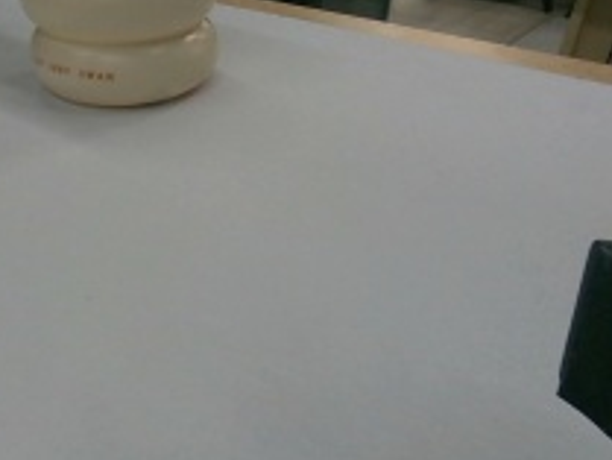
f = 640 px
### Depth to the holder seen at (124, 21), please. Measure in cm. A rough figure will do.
Somewhere near 30 centimeters.

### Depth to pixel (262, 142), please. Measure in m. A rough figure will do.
0.30 meters.

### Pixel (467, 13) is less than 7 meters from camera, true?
Yes.

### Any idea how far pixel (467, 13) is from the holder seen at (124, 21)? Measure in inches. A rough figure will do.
It comes to 119 inches.

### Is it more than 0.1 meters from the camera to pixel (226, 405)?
Yes.

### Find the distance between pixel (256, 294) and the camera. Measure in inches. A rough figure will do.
Pixel (256, 294) sits about 8 inches away.

